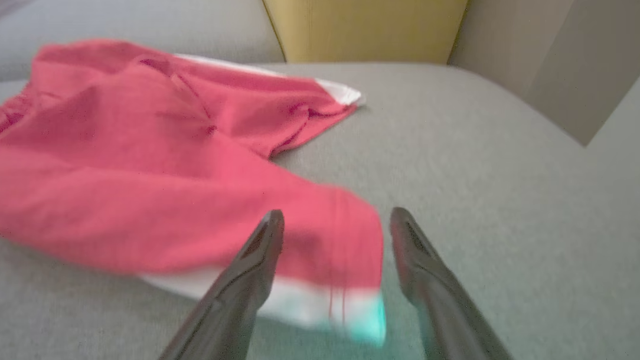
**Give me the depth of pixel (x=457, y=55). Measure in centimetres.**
56.1 cm

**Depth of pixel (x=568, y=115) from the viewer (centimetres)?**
49.4 cm

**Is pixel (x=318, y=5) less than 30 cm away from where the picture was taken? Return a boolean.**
false

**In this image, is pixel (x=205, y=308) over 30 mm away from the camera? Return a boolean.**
true

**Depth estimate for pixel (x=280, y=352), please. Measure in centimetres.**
13.5 cm

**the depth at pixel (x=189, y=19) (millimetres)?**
576 mm

